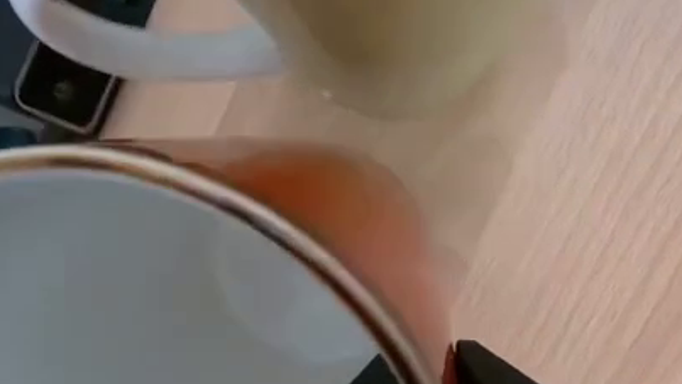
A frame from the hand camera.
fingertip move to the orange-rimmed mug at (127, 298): left: 2.9 inches, up: 0.1 inches and forward: 1.0 inches
